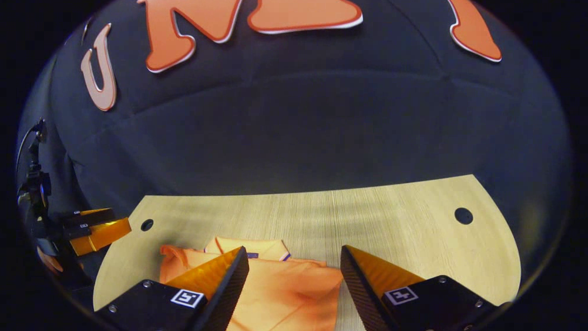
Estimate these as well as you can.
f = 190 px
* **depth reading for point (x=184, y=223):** 15.4 in
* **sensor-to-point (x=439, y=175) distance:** 14.1 in
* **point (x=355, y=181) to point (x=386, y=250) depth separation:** 5.1 in
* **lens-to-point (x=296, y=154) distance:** 13.8 in
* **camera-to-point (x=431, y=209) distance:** 12.4 in
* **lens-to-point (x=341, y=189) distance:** 16.5 in
